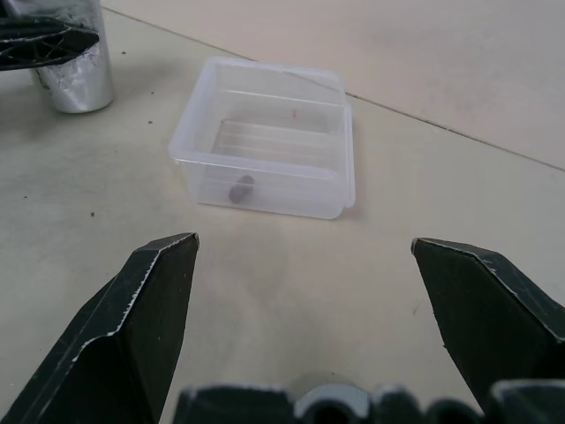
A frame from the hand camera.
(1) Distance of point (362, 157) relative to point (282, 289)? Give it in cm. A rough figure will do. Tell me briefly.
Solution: Best guess: 12 cm.
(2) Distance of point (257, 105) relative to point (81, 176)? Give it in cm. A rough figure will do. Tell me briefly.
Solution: Best guess: 13 cm.
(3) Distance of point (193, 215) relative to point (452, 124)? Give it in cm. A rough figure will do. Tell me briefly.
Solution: Best guess: 23 cm.
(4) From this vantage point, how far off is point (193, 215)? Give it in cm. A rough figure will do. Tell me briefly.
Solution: That's 21 cm.
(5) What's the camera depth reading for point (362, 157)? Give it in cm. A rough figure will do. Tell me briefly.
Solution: It's roughly 26 cm from the lens.
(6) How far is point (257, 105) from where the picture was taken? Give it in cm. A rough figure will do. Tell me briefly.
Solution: 27 cm.
